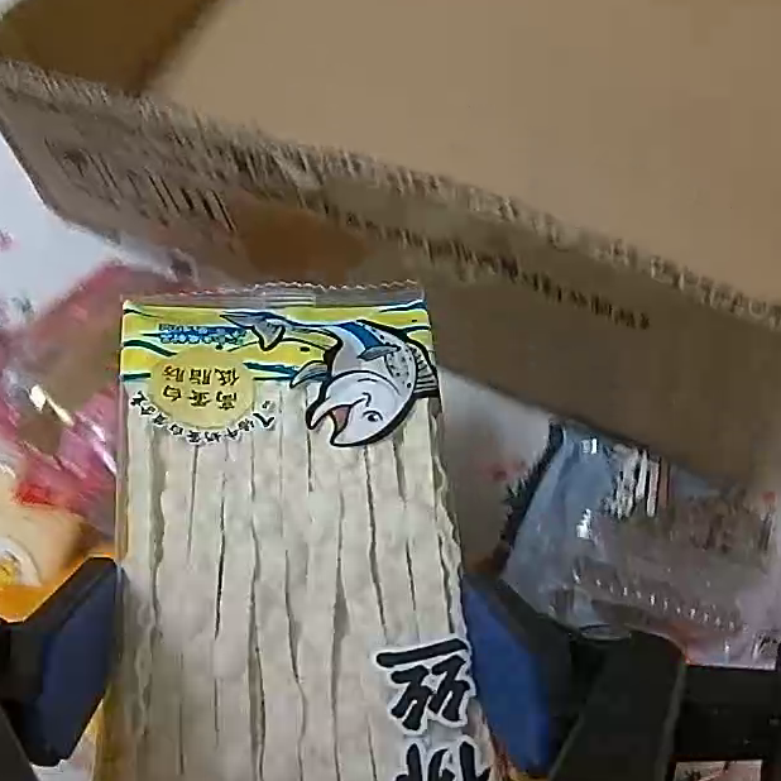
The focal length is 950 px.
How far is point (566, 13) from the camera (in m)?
0.32
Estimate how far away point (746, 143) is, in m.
0.27
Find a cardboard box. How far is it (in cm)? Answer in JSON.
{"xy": [561, 46], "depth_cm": 30.8}
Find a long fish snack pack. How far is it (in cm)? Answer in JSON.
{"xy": [295, 667], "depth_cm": 12.9}
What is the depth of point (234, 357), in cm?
15.6
